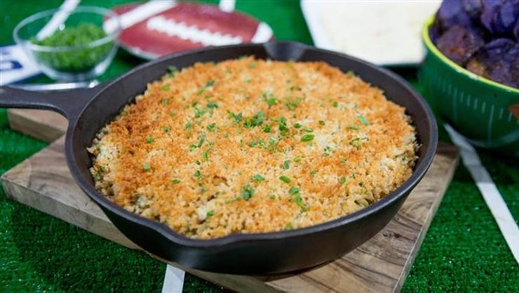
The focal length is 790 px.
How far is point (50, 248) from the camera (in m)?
0.635
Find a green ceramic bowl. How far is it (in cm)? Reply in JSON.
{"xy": [470, 100], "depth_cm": 68.6}
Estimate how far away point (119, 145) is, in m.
0.628
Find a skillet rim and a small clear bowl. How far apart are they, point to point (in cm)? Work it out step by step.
Skillet rim: pixel (264, 235), depth: about 52.2 cm
Small clear bowl: pixel (73, 54), depth: about 80.9 cm
Difference in the image plane: about 24.6 cm
Depth difference = 80.9 - 52.2 = 28.7 cm
Total distance = sqrt(difference in the image plane^2 + depth difference^2) = sqrt(24.6^2 + 28.7^2) = 37.8 cm
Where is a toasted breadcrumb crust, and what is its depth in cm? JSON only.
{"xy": [254, 147], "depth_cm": 61.8}
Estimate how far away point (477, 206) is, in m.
0.686
